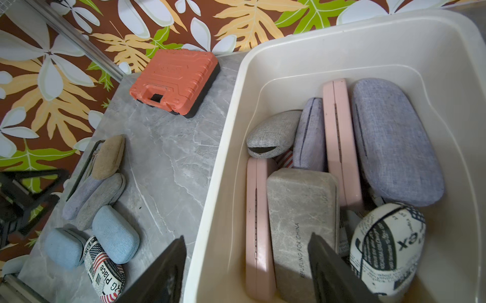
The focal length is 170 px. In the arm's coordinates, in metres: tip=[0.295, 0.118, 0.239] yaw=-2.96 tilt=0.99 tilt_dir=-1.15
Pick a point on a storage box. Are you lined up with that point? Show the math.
Storage box: pixel (242, 105)
Spot straight below the gripper: (279, 247)
Offset right in the picture ≈ -0.021 m
Offset up in the picture ≈ 0.150 m
Picture right, in the arm's axes = (cos(yaw), sin(yaw)) = (cos(-2.96), sin(-2.96)) = (-0.984, -0.181)
Picture up, in the arm's axes = (-sin(yaw), cos(yaw)) = (0.181, -0.984)
Move = offset right × picture right + offset up × picture up = -0.021 × (-0.984, -0.181) + 0.150 × (0.181, -0.984) = (0.048, -0.144) m
Target = tip + move = (0.295, 0.118) + (0.048, -0.144) = (0.343, -0.026) m
Length of the move = √(0.048² + (-0.144)²) = 0.152 m
Lined up (within 0.02 m)? 0.152 ≥ 0.02, so no
